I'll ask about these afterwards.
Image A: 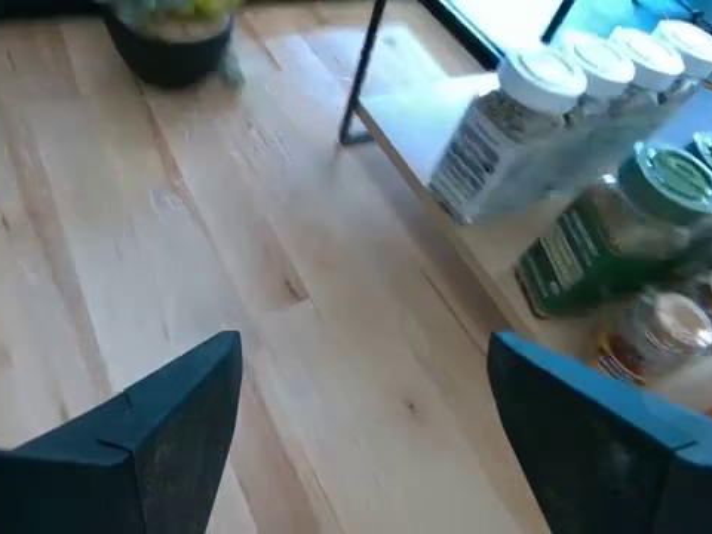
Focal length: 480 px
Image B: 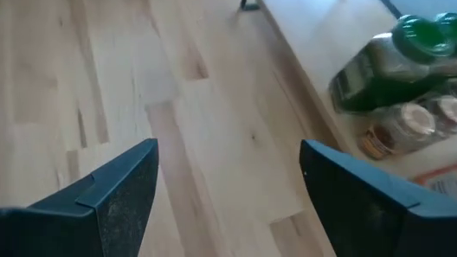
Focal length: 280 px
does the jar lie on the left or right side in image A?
Right

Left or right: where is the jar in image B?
Right

